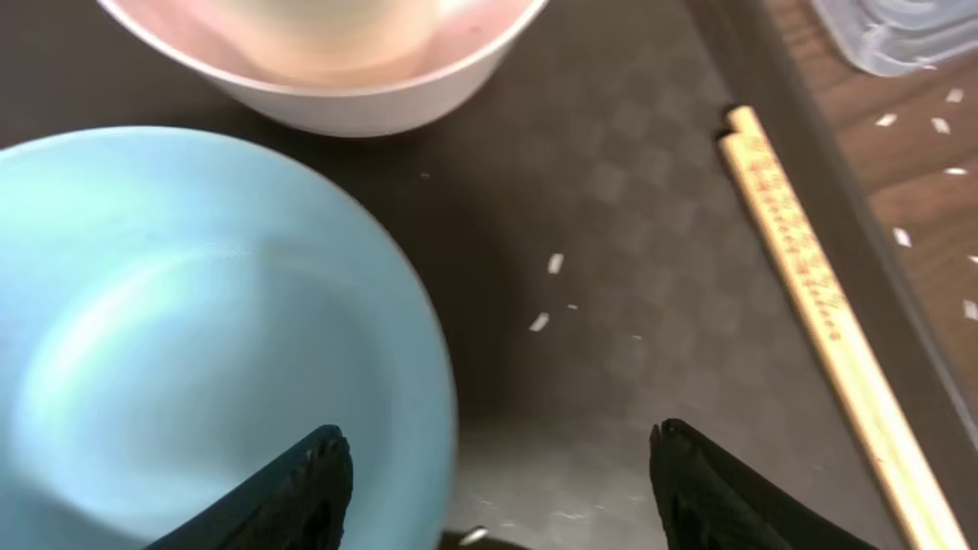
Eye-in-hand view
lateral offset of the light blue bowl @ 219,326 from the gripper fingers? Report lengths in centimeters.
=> 7.4 centimeters left.
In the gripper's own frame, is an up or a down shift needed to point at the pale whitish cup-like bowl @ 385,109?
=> Up.
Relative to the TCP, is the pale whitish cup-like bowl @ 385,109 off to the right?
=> No.
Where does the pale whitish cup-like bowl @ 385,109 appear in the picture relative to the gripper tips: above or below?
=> Above.
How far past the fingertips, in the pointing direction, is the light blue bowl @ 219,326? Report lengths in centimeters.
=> 4.4 centimeters.
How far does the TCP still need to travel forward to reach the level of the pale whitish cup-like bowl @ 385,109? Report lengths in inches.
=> 2.2 inches.
